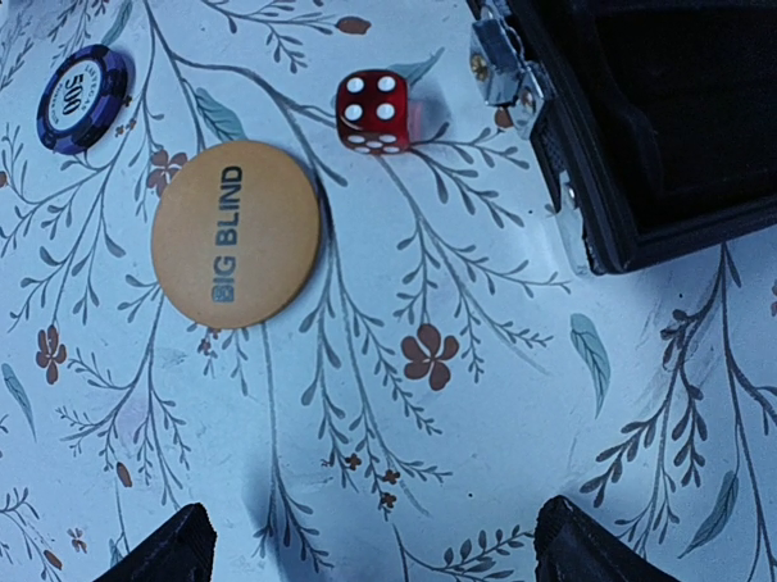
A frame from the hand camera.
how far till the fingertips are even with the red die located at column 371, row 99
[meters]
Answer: About 0.035 meters along the axis.
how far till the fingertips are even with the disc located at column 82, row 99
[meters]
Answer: About 0.068 meters along the axis.
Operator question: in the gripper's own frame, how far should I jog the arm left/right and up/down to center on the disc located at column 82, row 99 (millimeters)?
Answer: Move 95 millimeters left and 101 millimeters up.
